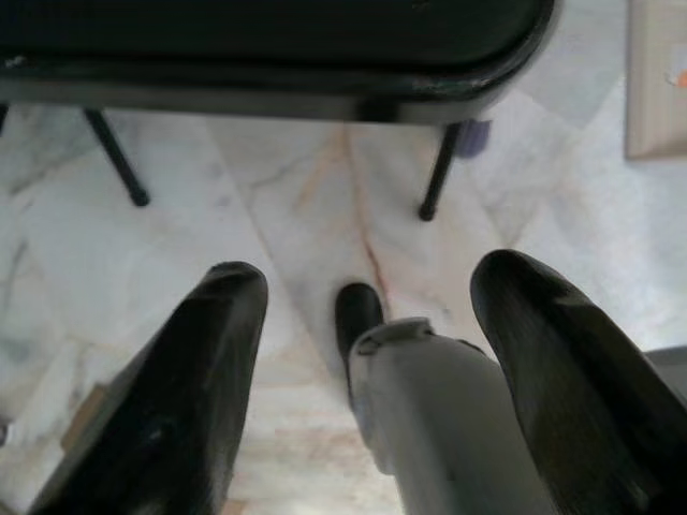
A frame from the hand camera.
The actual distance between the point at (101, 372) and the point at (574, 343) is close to 28 inches.
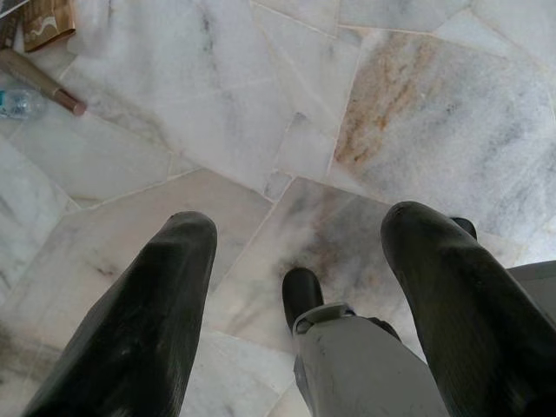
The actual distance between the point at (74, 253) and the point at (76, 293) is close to 3 inches.
